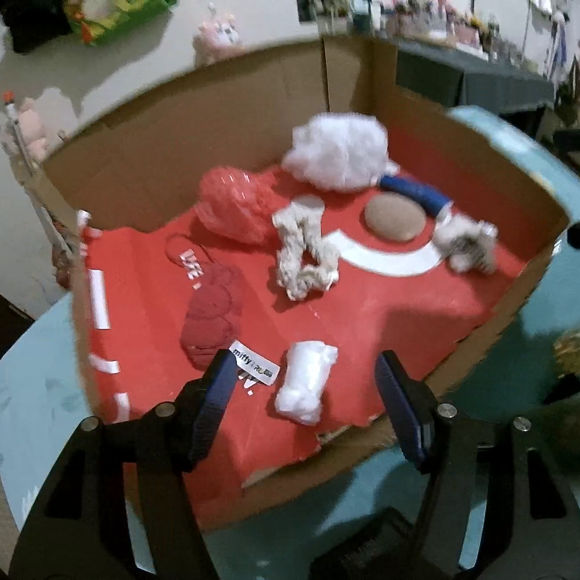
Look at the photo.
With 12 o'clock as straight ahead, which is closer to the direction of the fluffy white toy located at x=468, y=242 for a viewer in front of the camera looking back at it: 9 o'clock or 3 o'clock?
9 o'clock

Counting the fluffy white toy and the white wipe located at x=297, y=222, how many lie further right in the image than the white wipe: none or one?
one

